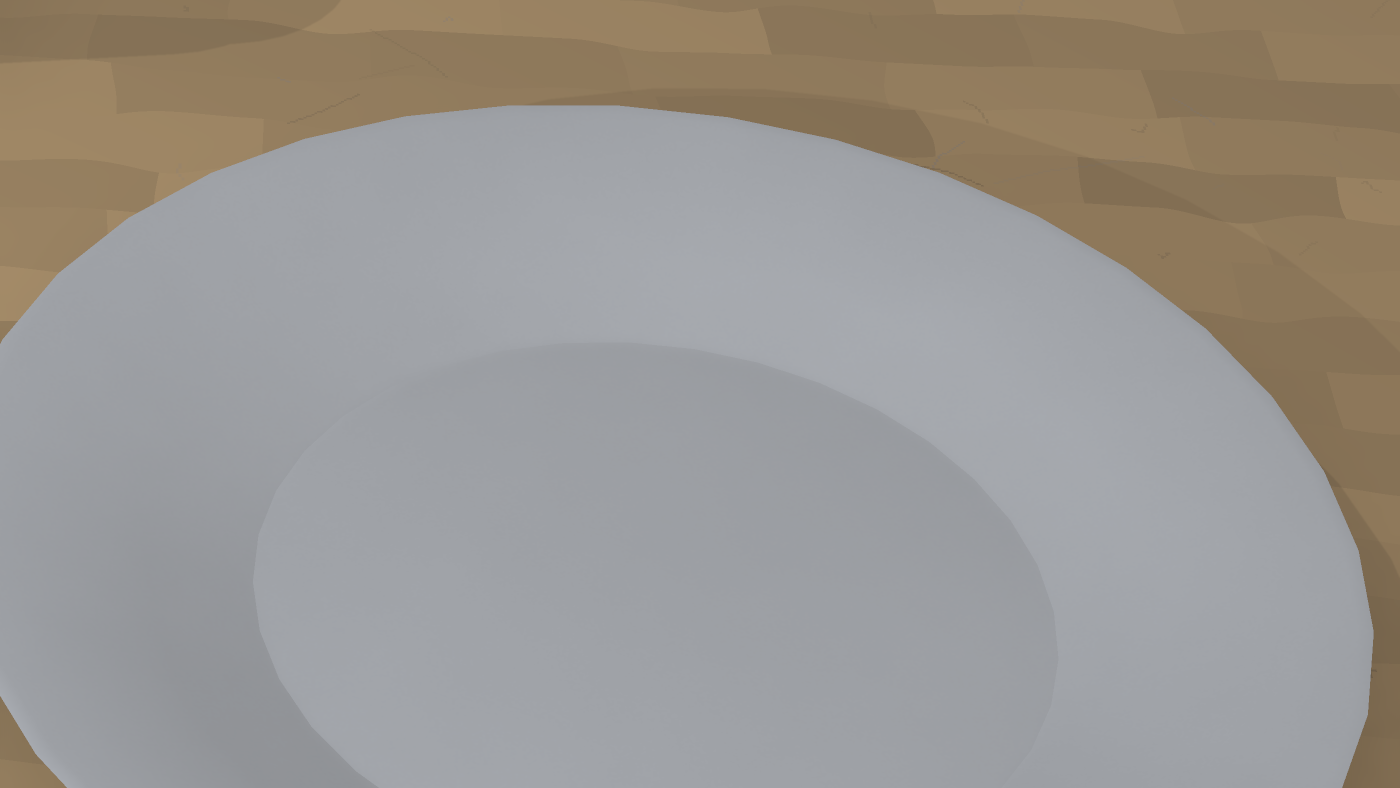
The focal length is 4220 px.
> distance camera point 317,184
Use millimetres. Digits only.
825
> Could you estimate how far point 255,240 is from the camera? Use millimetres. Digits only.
812
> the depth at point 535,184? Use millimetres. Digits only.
840
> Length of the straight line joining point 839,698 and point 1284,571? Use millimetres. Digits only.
88
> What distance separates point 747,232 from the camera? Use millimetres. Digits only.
841
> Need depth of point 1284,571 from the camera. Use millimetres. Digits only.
774
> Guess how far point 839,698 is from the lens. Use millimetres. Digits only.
753
